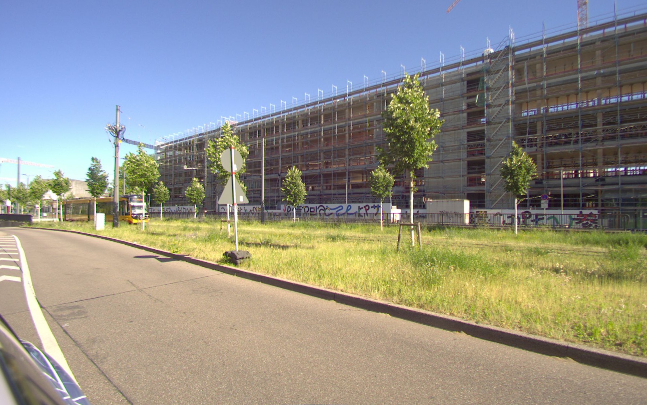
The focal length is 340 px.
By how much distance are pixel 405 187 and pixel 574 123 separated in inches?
824

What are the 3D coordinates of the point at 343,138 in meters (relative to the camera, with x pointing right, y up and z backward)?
(4.86, 11.74, -64.99)

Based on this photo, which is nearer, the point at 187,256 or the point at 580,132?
the point at 187,256

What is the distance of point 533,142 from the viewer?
1531 inches

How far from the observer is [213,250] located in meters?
10.8

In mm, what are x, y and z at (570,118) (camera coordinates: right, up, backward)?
(28123, 9015, -37530)

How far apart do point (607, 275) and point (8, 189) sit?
2944 inches

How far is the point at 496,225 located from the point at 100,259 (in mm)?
29488

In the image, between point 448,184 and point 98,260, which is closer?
point 98,260

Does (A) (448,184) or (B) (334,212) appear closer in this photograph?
(A) (448,184)

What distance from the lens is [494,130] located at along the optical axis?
41.5 metres

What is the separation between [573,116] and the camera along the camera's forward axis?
36.5 m

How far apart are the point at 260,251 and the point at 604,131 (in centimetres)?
4014

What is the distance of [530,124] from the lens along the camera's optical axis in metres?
40.2

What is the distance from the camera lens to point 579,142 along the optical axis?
34.7 metres

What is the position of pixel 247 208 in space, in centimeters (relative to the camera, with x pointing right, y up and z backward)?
(-1411, -137, -6688)

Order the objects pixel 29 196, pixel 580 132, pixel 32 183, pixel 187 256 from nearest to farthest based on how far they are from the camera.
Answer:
pixel 187 256, pixel 580 132, pixel 32 183, pixel 29 196

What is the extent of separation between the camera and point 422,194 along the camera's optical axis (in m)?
45.5

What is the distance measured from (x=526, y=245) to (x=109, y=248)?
1748cm

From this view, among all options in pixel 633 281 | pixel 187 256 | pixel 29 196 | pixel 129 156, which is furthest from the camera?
pixel 29 196

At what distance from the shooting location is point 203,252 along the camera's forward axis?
402 inches

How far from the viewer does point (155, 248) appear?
11.7m

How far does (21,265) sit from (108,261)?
2.20 metres
